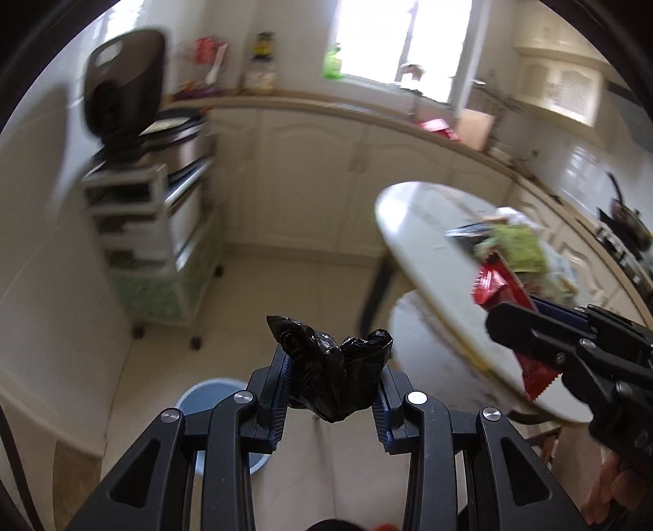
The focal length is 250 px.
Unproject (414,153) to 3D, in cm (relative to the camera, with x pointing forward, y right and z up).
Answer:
(93.9, 35.8, 55.2)

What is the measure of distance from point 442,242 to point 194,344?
0.912m

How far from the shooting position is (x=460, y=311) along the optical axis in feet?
0.769

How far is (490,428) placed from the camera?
2.40 inches

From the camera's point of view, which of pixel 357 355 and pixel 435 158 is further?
pixel 435 158

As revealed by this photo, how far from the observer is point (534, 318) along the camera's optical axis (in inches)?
3.78

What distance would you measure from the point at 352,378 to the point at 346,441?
0.789 meters

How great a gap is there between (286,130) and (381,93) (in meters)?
0.770

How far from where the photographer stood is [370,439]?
0.747 meters

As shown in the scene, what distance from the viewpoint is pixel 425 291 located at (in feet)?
0.819

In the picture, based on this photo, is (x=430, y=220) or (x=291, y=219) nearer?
(x=430, y=220)

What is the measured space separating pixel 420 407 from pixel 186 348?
3.300ft

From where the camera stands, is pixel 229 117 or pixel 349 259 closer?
pixel 229 117

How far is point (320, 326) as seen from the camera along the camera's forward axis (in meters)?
1.068

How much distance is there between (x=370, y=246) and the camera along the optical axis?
4.168 feet

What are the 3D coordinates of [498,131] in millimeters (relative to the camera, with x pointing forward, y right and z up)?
(1302, 1216, 1105)

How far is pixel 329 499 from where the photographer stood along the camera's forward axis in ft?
1.897

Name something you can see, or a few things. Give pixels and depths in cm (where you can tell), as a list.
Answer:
- crumpled black plastic bag (333, 376): 9.6 cm
- red wrapper (496, 286): 12.7 cm
- blue bin (212, 398)
- counter (318, 108): 80.1 cm
- white wheeled cart (163, 229): 55.8 cm
- round table (425, 245): 31.0 cm
